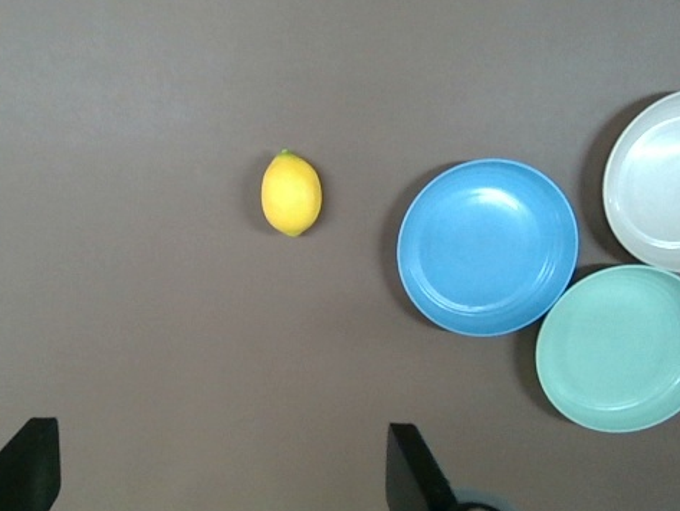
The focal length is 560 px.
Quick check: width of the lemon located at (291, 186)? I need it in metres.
0.065 m
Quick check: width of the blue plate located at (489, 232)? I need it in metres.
0.195 m
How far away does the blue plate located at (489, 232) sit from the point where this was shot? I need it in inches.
24.6 in
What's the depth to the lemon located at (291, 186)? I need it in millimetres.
576 mm
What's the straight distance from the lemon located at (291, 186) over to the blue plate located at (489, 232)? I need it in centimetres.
23.6 cm
